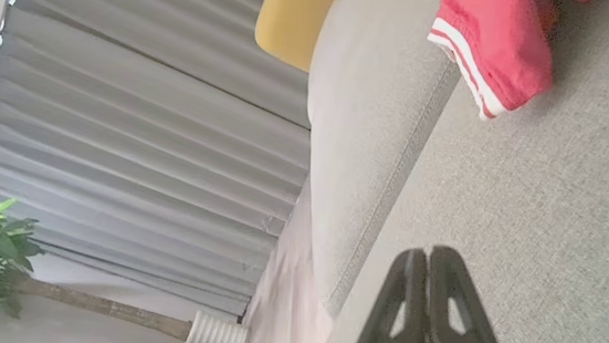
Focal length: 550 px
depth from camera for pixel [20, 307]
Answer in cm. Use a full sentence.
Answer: The distance from the camera to pixel [20, 307] is 366 centimeters.
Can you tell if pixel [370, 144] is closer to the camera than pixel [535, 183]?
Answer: No.
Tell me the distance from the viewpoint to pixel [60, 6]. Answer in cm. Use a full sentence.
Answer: Seen from the camera, pixel [60, 6] lies at a depth of 385 centimeters.
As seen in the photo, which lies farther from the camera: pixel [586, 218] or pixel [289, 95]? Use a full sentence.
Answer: Between pixel [586, 218] and pixel [289, 95], the more distant from the lens is pixel [289, 95].
